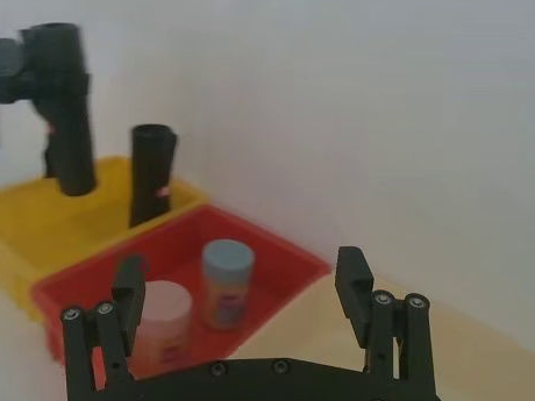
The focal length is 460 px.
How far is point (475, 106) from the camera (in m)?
0.36
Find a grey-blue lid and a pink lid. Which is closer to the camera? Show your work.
Grey-blue lid: pixel (226, 257), depth ≈ 44.1 cm
Pink lid: pixel (166, 312), depth ≈ 36.4 cm
Comparison: 36.4 < 44.1
Closer to the camera: pink lid
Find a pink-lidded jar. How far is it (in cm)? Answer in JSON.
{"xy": [162, 341], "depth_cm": 36.4}
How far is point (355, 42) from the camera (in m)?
0.42
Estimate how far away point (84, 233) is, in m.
0.59
